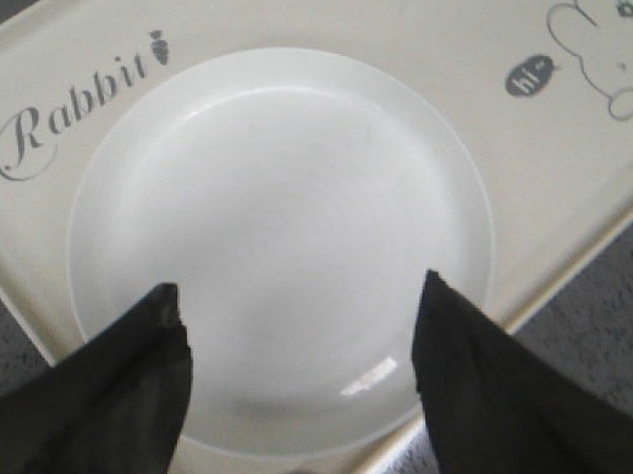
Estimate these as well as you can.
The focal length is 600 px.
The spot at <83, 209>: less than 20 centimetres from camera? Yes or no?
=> No
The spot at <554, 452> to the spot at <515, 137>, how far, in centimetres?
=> 25.1 centimetres
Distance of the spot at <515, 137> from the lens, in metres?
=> 0.301 metres
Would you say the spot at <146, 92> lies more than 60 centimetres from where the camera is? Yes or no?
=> No
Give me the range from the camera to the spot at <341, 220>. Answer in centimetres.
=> 28.2 centimetres
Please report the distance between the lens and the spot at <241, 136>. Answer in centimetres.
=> 28.7 centimetres
